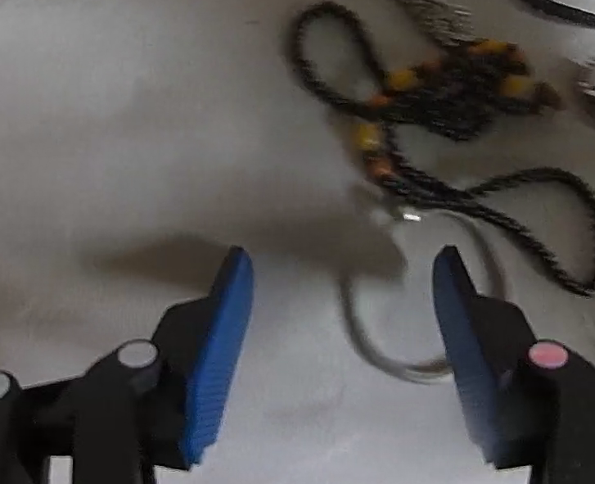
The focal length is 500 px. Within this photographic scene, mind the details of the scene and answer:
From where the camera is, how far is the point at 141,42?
141mm

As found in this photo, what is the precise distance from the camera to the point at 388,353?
0.133 m

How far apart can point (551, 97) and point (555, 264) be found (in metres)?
0.052

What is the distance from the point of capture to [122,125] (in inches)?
5.43

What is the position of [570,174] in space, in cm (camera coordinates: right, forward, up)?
(8.3, 13.6, 1.8)

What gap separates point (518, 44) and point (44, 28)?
15.8cm

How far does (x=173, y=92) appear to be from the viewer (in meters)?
0.139

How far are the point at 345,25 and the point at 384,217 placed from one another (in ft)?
0.197

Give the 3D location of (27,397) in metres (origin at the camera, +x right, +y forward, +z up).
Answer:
(-0.048, 0.079, -0.030)

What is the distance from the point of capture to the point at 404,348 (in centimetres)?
13.3

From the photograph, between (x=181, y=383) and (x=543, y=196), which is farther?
(x=543, y=196)

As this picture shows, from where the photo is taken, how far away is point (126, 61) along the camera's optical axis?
14.0 cm

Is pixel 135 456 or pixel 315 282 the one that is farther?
pixel 315 282

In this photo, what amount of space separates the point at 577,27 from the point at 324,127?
0.099 meters

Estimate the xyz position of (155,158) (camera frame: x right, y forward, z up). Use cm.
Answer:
(-4.1, 13.7, 2.2)

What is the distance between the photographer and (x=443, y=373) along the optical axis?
0.433ft

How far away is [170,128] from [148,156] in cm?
1.0

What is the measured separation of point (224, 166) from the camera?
137 millimetres

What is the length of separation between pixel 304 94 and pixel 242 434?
3.81 inches

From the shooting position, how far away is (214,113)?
13.9 centimetres

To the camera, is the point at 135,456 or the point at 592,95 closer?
the point at 135,456
